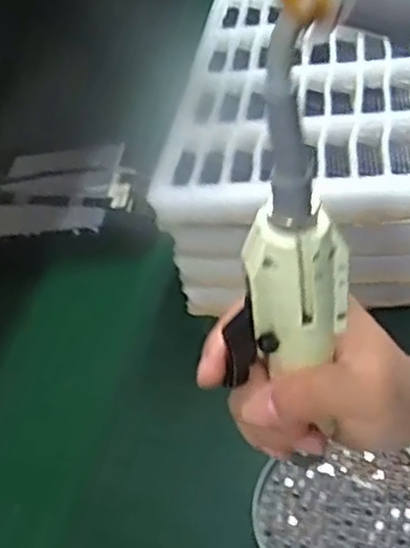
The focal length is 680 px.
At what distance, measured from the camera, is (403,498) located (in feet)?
1.429

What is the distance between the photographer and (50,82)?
148.6cm

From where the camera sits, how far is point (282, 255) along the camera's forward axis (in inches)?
10.26

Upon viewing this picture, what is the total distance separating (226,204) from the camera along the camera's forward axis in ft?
1.691

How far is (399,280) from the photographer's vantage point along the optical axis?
520 mm

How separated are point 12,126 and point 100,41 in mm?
283

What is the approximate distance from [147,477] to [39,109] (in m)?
1.129

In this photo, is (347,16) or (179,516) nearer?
(347,16)

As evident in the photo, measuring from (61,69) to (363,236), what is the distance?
3.786 ft

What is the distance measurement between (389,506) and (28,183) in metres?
0.502

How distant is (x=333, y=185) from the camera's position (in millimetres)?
489

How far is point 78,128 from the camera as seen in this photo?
1.540 m

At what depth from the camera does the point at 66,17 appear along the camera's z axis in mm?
1484

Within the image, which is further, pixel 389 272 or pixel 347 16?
pixel 389 272

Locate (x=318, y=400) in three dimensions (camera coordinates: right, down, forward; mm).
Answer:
(52, 57, 303)

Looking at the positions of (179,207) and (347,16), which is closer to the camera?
(347,16)

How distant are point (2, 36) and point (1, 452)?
1094 mm

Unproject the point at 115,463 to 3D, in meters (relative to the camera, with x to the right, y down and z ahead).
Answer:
(-0.063, 0.139, 0.517)

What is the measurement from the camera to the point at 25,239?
0.698m

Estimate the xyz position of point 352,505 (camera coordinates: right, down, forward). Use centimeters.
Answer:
(9.9, 15.3, 44.5)

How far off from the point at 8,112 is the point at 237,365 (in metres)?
1.259
